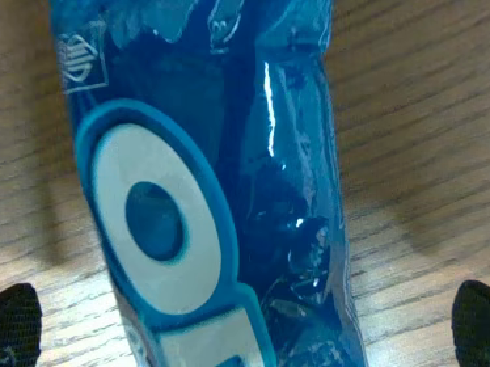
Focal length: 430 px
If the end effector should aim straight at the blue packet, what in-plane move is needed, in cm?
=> 0.6 cm left; 6.6 cm up
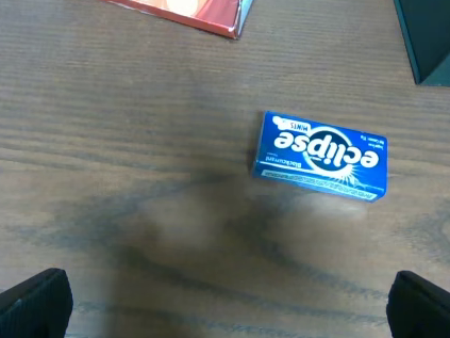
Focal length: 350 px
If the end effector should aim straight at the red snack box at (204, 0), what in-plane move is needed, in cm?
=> 1.4 cm left; 7.0 cm up
